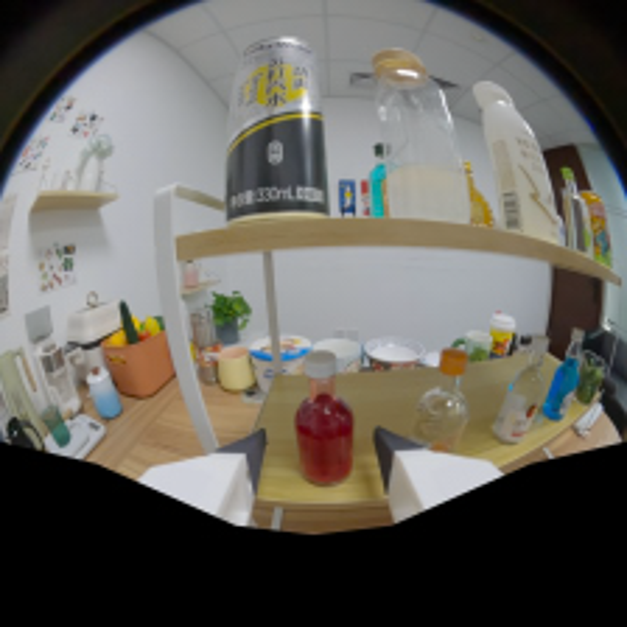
Determine whether the small plant near (225, 314) or the orange basket near (138, 365) is closer to the camera.
the orange basket

How far away from the viewer does the yellow cup near (236, 370) sit? A rough figure will do.
about 54 cm

please estimate depth for point (149, 284)
A rough figure will do.
about 98 cm

How far back is point (468, 303) relative to point (463, 446), as seen by the camera? A rough figure will do.
about 175 cm

How far is the orange cap near (452, 362) from me, looking through this camera? A rough figure will do.
about 12 cm

How far back from the lens is point (348, 272)? A rough figure will do.
about 190 cm

How far from the camera would you say point (337, 197) is? A rough figure will do.
about 177 cm

